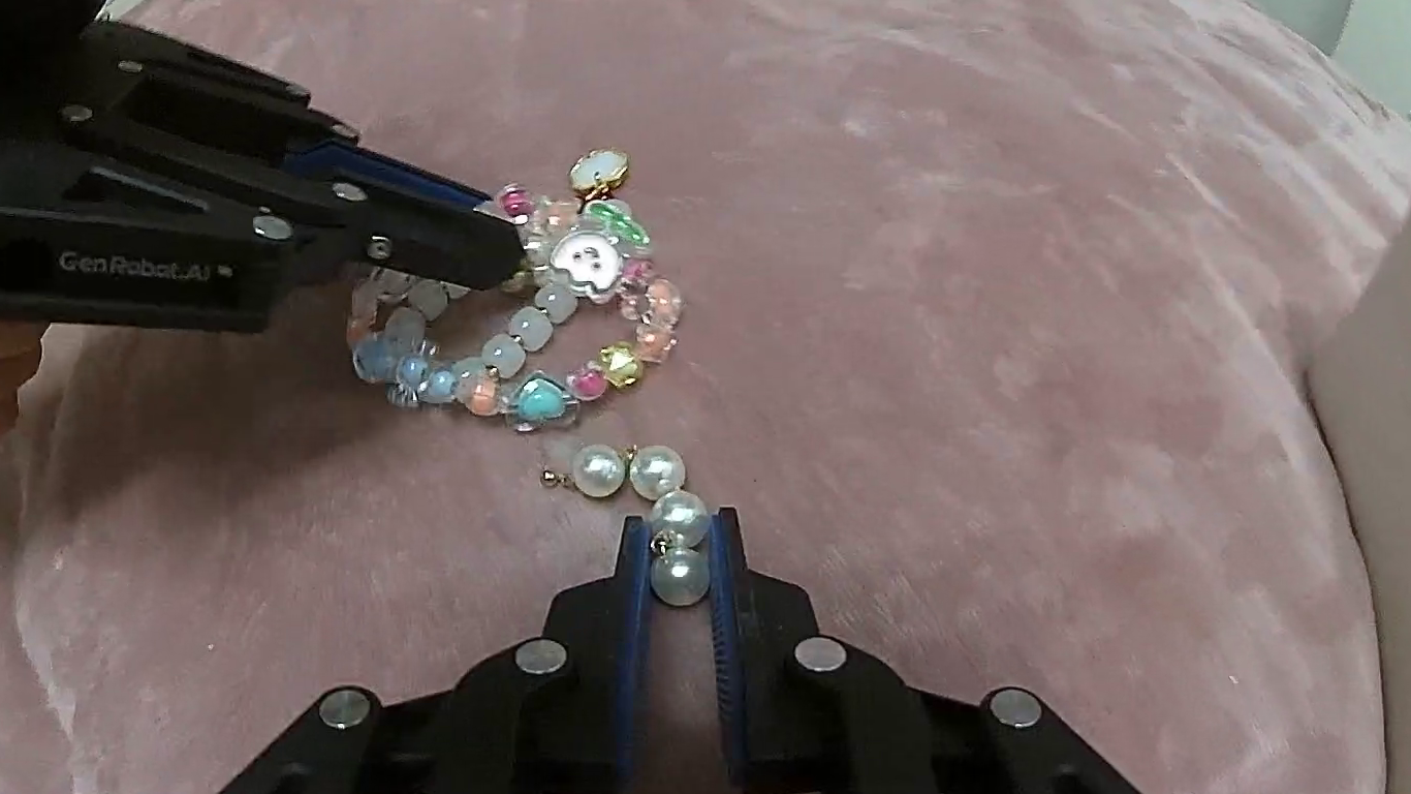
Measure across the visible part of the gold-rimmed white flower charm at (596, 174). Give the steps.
Physical size: about 1.8 cm
Endpoints: (568, 183), (629, 164)
Size in pixels = sqrt((629 - 568)^2 + (183 - 164)^2) = 64 px
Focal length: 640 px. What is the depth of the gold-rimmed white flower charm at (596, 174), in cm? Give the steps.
Distance = focal length * physical size / size in pixels = 640 * 1.8 / 64 = 18.0 cm
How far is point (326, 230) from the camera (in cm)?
10.1
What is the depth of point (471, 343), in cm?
15.0
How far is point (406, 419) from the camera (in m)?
0.139
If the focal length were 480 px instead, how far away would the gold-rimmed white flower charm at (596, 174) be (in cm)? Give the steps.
Distance = focal length * physical size / size in pixels = 480 * 1.8 / 64 = 13.5 cm
